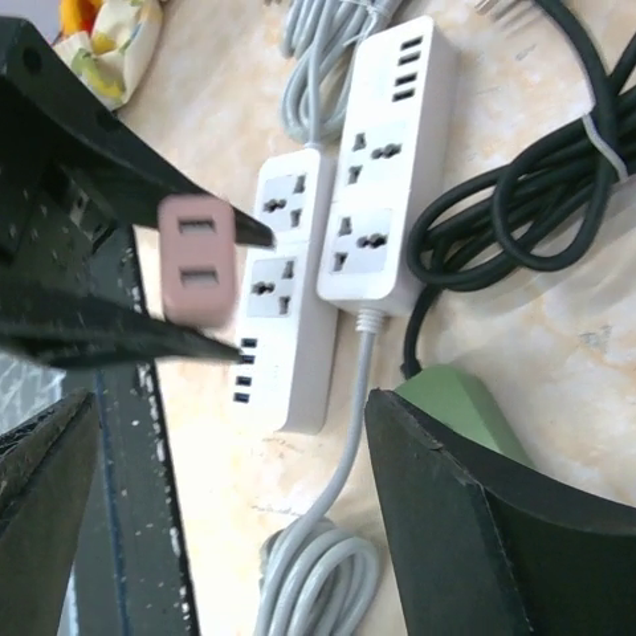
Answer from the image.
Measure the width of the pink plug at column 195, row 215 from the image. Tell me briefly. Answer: Looks like 0.025 m.
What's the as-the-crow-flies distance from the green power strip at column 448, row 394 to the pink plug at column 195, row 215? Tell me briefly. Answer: 0.132 m
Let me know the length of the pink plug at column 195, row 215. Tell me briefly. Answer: Around 0.045 m long.
